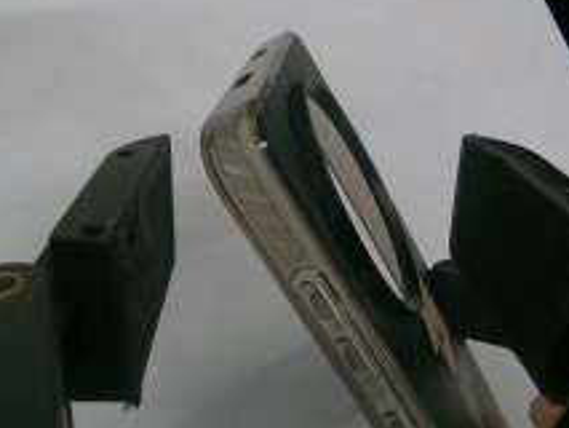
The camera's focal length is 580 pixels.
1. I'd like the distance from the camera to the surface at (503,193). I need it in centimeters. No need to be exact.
10 cm
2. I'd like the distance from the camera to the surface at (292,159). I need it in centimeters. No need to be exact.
10 cm
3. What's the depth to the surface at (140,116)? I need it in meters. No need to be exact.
0.21 m
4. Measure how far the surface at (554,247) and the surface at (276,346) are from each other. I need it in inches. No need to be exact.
6 in
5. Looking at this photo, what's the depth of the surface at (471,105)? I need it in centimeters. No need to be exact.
34 cm
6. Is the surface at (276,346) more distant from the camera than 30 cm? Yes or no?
no
